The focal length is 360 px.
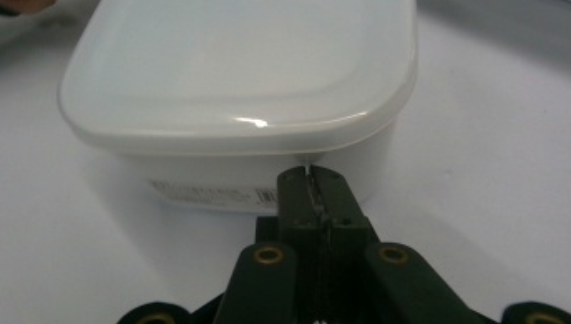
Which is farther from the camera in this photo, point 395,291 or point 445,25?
point 445,25

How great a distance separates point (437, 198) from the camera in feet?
0.472

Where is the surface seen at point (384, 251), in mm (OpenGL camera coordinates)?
(20, -18, -73)

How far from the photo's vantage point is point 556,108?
15.5cm

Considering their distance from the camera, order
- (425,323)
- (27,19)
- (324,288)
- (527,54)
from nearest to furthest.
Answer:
(425,323)
(324,288)
(527,54)
(27,19)

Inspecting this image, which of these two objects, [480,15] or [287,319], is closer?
[287,319]

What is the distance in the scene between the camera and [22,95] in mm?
221

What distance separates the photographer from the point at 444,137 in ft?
0.517

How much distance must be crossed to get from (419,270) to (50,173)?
18.9 cm

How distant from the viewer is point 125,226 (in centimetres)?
16.2

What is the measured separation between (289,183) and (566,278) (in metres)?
0.103

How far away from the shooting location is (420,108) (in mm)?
167

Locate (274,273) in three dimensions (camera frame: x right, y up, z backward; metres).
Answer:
(-0.002, -0.021, -0.066)

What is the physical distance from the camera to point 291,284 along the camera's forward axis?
0.063m

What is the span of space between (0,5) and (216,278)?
0.220 meters

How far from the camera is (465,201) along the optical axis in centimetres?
14.1

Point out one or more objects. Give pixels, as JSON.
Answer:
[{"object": "lid", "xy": [248, 52]}, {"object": "wall", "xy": [258, 176]}]

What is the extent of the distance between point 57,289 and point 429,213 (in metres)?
0.159
